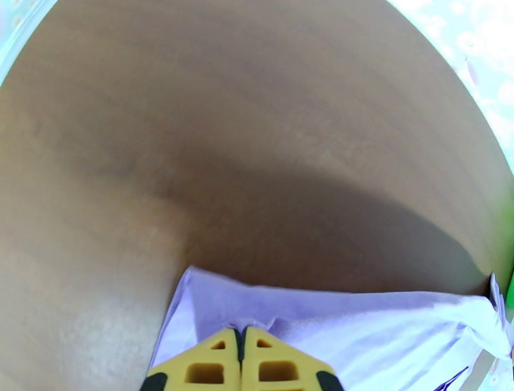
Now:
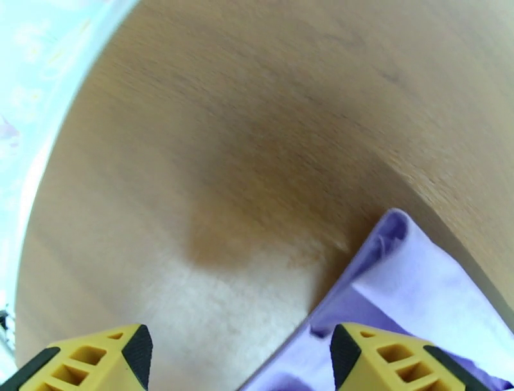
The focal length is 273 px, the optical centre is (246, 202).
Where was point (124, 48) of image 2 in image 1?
out of view
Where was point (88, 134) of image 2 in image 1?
out of view
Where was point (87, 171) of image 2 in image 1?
out of view
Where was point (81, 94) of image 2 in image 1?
out of view
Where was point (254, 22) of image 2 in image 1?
[48, 169]
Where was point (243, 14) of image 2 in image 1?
[40, 161]
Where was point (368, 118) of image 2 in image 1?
[147, 241]
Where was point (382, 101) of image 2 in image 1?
[158, 220]
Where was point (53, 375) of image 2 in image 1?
on the gripper
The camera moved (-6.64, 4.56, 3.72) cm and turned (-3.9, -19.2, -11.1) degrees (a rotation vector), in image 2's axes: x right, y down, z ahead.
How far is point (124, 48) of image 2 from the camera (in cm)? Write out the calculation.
Match in image 1: out of view, so can't triangulate
Depth by eye: about 12.2 cm
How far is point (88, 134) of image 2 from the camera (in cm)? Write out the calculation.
Match in image 1: out of view, so can't triangulate
Depth by eye: about 13.0 cm
